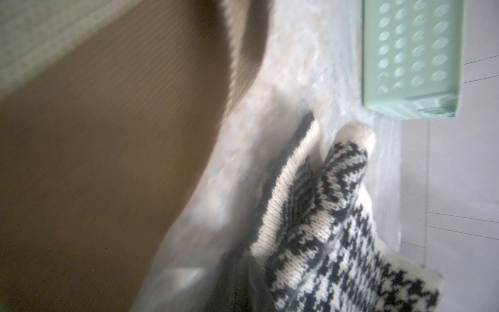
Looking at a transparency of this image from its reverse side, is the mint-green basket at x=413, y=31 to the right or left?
left
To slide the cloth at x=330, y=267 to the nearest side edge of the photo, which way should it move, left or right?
right
